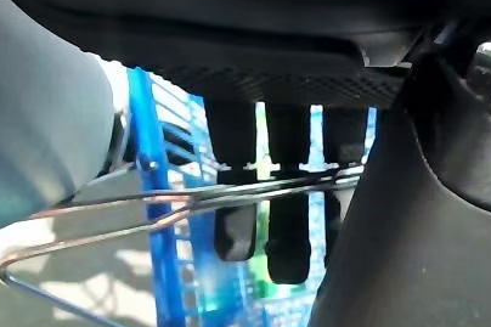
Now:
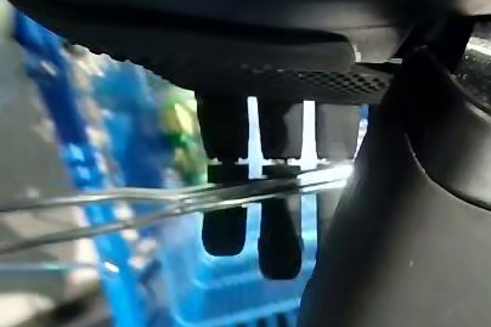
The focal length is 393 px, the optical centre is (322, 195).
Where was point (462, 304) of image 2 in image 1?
moved
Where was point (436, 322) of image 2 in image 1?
moved
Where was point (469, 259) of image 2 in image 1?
moved
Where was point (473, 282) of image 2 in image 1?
moved
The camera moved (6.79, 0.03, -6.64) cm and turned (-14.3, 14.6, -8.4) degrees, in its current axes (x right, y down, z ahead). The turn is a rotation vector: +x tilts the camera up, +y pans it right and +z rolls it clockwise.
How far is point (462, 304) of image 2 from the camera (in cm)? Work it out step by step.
Same point in image 1: it moved, so can't triangulate
Depth by eye ≈ 7.6 cm
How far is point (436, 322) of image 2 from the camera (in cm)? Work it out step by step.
Same point in image 1: it moved, so can't triangulate
Depth by eye ≈ 7.8 cm
